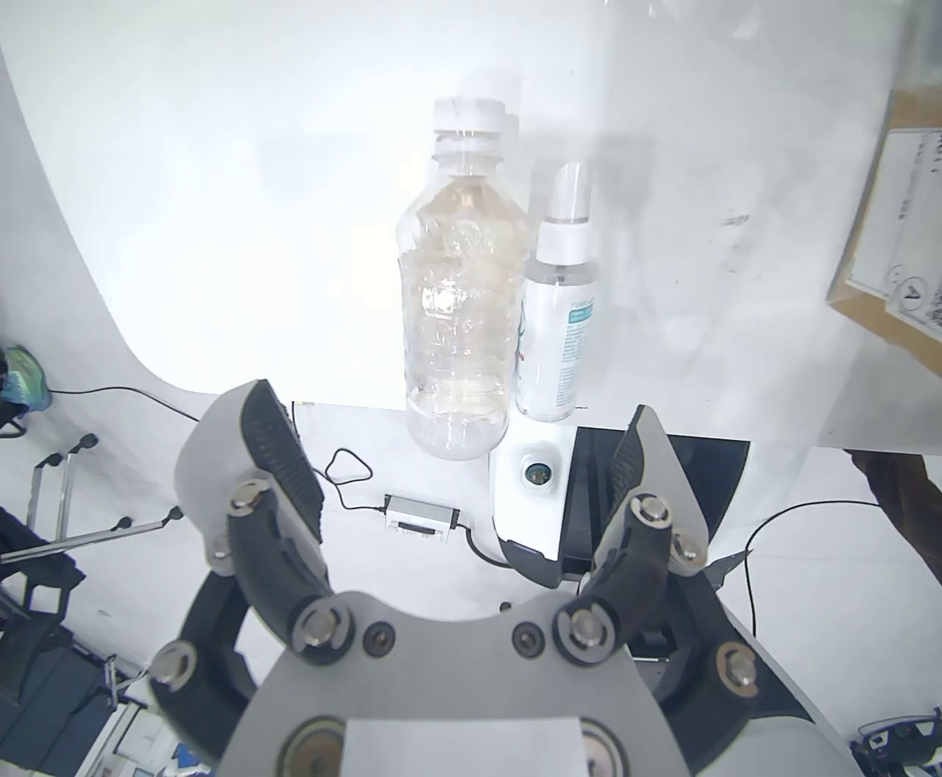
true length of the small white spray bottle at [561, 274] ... 6 inches.
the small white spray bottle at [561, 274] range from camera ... 7 inches.
